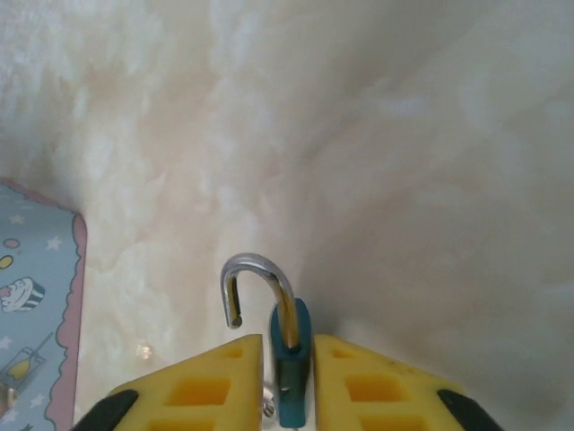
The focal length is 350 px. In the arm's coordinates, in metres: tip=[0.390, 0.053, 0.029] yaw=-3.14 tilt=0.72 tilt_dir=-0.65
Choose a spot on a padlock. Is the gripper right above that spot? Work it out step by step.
Padlock: at (291, 359)
Where the gripper would land: (289, 352)
Offset right in the image ≈ 0.004 m
Offset up in the image ≈ 0.001 m
Image right, in the arm's axes = (cos(yaw), sin(yaw)) = (cos(-3.14), sin(-3.14)) = (-1.000, -0.002)
Image up, in the arm's axes = (-sin(yaw), cos(yaw)) = (0.002, -1.000)
Move = offset right * image right + offset up * image up = 0.004 * (-1.000, -0.002) + 0.001 * (0.002, -1.000) = (-0.004, -0.001) m
Target = tip + move = (0.390, 0.053) + (-0.004, -0.001) = (0.386, 0.052) m
Length of the move = sqrt((-0.004)^2 + (-0.001)^2) = 0.004 m
Lined up (within 0.02 m)? 0.004 < 0.02, so yes
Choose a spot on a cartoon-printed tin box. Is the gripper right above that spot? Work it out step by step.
Cartoon-printed tin box: at (26, 314)
Where the gripper would land: (289, 352)
Offset right in the image ≈ -0.145 m
Offset up in the image ≈ -0.013 m (measured parallel to the ground, though from here the point appears above the landing spot)
Image right, in the arm's axes = (cos(yaw), sin(yaw)) = (cos(-3.14), sin(-3.14)) = (-1.000, -0.002)
Image up, in the arm's axes = (-sin(yaw), cos(yaw)) = (0.002, -1.000)
Move = offset right * image right + offset up * image up = -0.145 * (-1.000, -0.002) + (-0.013) * (0.002, -1.000) = (0.145, 0.013) m
Target = tip + move = (0.390, 0.053) + (0.145, 0.013) = (0.535, 0.066) m
Length of the move = sqrt(0.145^2 + 0.013^2) = 0.146 m
Lined up (within 0.02 m)? 0.146 >= 0.02, so no
